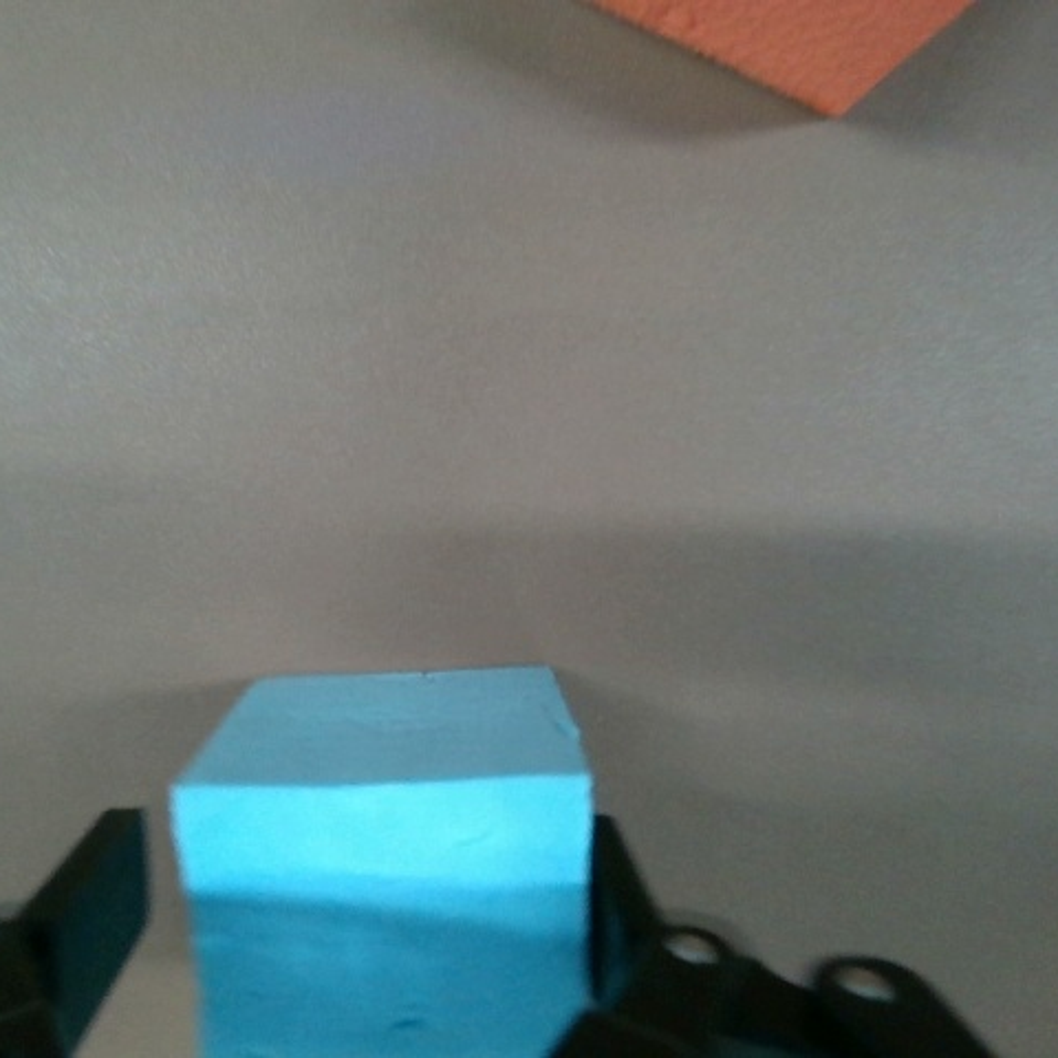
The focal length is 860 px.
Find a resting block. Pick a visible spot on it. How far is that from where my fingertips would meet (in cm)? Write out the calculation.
Where the fingertips would meet: pixel (365, 843), depth: about 16.4 cm
Resting block: pixel (384, 832), depth: about 12.7 cm
Forward = object depth - fingertip depth = 12.7 - 16.4 = -3.7 cm
Right of the fingertips: about 0.5 cm
Down from the fingertips: about -1.5 cm
Total distance = sqrt(forward^2 + right^2 + down^2) = sqrt((-3.7)^2 + 0.5^2 + (-1.5)^2) = 4.0 cm
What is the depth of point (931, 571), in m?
0.178
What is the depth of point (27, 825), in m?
0.193
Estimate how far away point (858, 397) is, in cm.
17.4
